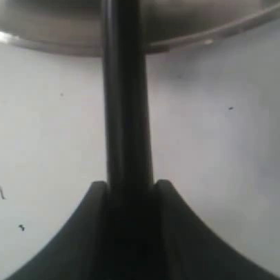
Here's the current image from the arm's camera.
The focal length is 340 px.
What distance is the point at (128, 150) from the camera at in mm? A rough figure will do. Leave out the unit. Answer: 99
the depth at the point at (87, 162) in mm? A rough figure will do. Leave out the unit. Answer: 145
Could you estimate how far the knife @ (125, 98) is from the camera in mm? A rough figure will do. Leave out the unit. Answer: 99
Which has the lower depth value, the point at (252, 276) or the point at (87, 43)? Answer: point at (252, 276)
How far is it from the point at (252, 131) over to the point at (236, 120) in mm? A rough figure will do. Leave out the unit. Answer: 8
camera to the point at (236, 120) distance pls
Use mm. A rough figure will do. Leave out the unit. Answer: 135
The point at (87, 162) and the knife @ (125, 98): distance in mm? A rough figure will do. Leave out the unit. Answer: 54
